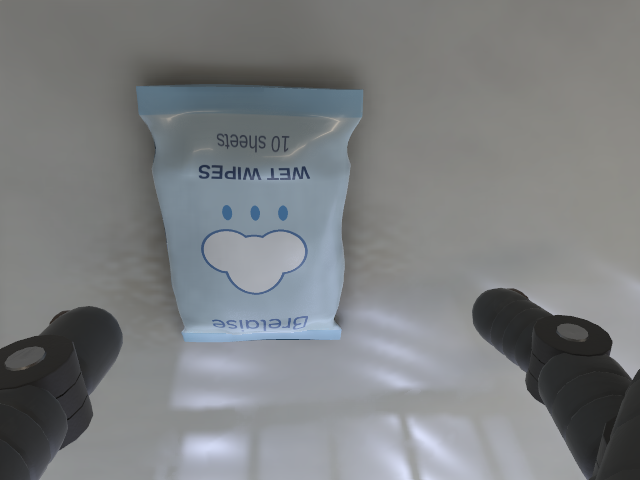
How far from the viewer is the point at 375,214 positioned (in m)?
0.170

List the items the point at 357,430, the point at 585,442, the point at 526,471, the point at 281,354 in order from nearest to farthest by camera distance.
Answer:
1. the point at 585,442
2. the point at 281,354
3. the point at 357,430
4. the point at 526,471

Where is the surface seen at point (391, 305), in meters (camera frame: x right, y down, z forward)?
(0.029, 0.027, 0.195)

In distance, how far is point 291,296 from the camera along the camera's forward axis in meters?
0.169

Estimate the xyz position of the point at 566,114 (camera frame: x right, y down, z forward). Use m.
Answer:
(0.078, -0.040, 0.153)

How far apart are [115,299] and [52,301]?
0.023 m

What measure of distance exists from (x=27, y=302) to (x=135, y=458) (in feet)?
0.354

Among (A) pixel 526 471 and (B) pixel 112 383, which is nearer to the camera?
(B) pixel 112 383

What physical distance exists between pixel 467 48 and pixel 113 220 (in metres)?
0.125

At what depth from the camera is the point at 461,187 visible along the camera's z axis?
16.6cm

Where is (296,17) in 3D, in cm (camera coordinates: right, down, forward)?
(-0.6, -6.1, 13.2)

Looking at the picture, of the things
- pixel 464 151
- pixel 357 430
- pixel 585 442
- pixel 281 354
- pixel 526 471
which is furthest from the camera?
pixel 526 471

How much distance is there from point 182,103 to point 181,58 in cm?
1.2

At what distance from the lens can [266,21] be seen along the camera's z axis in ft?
0.432

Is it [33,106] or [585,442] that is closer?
[585,442]

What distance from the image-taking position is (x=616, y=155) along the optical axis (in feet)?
0.535

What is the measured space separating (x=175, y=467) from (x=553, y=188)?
0.732 feet

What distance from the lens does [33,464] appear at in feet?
0.301

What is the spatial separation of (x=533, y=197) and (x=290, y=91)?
94 millimetres

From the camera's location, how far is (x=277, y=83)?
141 mm

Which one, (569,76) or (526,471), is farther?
(526,471)

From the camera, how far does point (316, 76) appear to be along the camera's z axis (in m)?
0.141

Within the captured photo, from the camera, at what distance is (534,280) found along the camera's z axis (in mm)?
193
